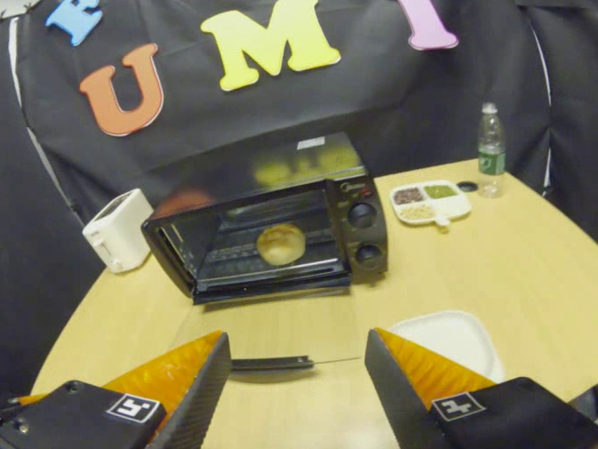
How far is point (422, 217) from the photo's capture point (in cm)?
49.4

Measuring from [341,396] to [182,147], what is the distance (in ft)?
2.590

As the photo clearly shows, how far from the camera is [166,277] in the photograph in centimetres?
56.1

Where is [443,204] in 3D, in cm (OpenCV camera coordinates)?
(28.7, -4.6, 51.0)

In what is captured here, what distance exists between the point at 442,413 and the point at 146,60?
0.964 meters

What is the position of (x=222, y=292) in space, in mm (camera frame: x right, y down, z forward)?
(-120, 122, 424)

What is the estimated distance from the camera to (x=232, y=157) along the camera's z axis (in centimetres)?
77.5

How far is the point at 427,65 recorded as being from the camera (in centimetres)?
62.7

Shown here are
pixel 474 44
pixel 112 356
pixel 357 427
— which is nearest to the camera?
pixel 357 427

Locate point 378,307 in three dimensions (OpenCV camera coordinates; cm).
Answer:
(11.1, 13.1, 37.1)

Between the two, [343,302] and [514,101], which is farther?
[514,101]

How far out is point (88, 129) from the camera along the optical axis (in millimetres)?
661

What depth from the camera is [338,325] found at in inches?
14.27

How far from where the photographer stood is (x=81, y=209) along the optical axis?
0.729 meters

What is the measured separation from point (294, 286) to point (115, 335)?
1.263ft

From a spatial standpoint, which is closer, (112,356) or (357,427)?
(357,427)

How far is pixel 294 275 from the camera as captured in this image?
42.1 cm

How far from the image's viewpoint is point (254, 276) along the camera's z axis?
430 millimetres

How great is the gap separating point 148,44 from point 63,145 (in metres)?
0.439

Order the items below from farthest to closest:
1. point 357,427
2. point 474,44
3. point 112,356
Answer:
point 474,44, point 112,356, point 357,427

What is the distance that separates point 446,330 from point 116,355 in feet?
1.779

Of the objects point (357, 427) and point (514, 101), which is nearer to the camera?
point (357, 427)

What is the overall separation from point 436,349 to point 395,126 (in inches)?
26.13
